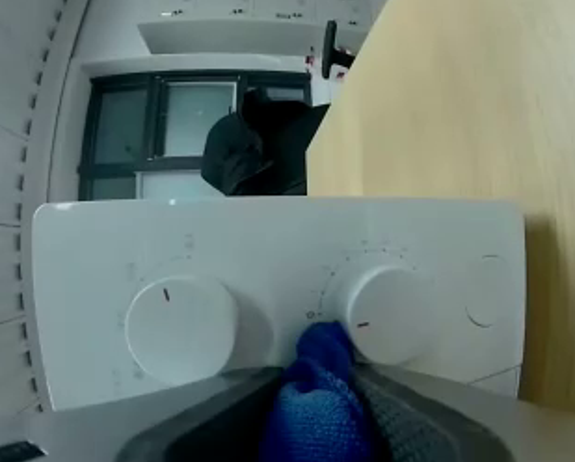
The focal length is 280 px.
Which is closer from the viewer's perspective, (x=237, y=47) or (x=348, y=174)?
(x=348, y=174)

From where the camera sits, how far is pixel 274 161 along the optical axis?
104.3 centimetres

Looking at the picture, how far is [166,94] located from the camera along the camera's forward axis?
254.2cm

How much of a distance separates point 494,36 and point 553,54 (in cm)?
5.7

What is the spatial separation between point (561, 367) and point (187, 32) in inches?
103.61

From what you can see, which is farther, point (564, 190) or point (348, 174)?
point (348, 174)

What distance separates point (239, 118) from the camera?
1119mm

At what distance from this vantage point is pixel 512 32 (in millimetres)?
130

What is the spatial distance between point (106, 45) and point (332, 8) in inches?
81.09

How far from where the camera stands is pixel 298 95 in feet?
9.035

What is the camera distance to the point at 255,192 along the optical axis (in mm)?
965

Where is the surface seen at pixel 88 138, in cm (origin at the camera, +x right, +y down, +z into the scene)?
(-197.7, -89.7, 243.7)

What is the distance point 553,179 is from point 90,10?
12.032 ft

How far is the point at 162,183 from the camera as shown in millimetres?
2526

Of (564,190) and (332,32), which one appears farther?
(332,32)

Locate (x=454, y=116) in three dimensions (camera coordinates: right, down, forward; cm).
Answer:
(14.1, -9.8, 20.6)

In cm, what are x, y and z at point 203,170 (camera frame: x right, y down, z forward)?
(-32.7, -23.4, 106.9)

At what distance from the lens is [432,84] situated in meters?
0.231

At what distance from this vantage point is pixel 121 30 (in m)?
2.154

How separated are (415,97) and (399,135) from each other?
0.170ft

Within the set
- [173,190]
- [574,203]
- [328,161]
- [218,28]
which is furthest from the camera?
[173,190]

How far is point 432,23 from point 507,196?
7.34 inches

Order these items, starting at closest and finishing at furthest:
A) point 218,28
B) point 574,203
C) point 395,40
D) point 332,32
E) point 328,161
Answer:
point 574,203
point 395,40
point 328,161
point 332,32
point 218,28
